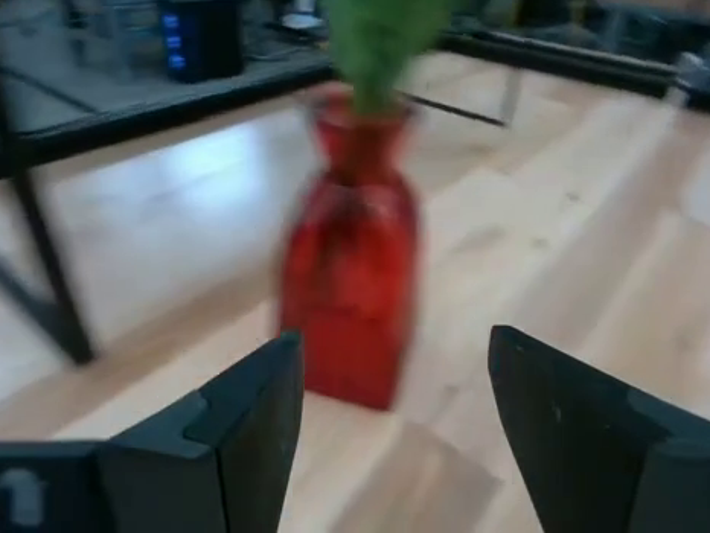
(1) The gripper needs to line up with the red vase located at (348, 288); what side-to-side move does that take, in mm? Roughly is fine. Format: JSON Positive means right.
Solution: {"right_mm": -13}
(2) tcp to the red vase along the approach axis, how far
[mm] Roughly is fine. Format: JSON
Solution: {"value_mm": 59}
